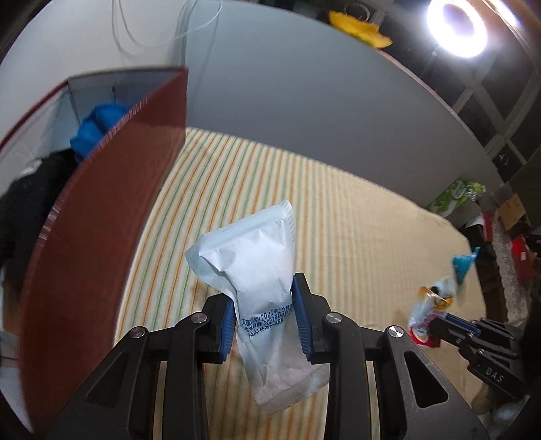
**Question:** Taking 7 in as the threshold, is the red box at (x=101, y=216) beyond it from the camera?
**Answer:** no

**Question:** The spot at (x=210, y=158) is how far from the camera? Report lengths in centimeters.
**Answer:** Maybe 23.4 cm.

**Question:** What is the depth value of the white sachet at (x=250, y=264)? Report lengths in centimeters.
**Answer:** The depth is 10.9 cm.

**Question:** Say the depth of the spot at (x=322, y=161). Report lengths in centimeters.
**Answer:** It's about 69.9 cm away.

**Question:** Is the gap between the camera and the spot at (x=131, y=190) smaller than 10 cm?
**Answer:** no

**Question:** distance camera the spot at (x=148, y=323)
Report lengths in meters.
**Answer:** I'd estimate 0.131 m.

